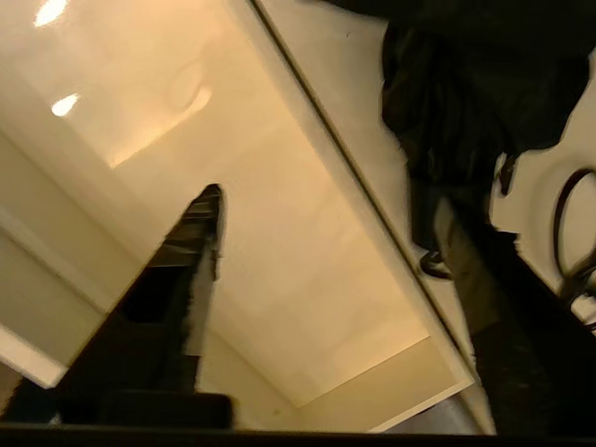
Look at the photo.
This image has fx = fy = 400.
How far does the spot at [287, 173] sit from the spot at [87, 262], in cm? Looks like 16.4 cm.
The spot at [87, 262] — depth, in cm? I'd estimate 29.0 cm.
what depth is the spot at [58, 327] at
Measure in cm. 24.3 cm or so.
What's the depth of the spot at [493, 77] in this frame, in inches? 5.2 in, roughly.
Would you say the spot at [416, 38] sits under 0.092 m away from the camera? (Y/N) N
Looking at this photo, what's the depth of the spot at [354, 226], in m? It's 0.363 m away.
